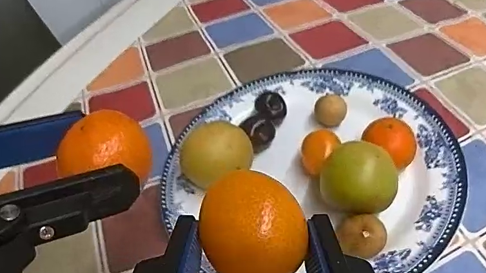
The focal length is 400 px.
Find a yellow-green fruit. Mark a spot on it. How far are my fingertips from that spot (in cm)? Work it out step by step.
Where the fingertips would meet: at (255, 229), depth ≈ 12.9 cm
Yellow-green fruit: at (215, 148), depth ≈ 25.7 cm
Ahead = object depth − fingertip depth = 25.7 − 12.9 = 12.8 cm
Right of the fingertips ≈ -2.5 cm
Down from the fingertips ≈ -1.8 cm
Straight-line distance = √(ahead² + right² + down²) = √(12.8² + (-2.5)² + (-1.8)²) = 13.2 cm
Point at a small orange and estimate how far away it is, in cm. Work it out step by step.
Location: (251, 221)
Edges: (198, 229), (307, 229)
Size in the image = 307 − 198 = 109 px
Actual size ≈ 3.2 cm
Depth = focal length × actual size ÷ size in the image = 400 × 3.2 ÷ 109 = 11.7 cm
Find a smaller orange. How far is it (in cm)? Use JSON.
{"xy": [387, 133], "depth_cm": 25.8}
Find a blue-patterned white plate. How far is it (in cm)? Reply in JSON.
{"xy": [423, 217], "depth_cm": 23.0}
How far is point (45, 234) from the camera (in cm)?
10.6
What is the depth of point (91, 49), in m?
0.483
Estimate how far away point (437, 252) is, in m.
0.205
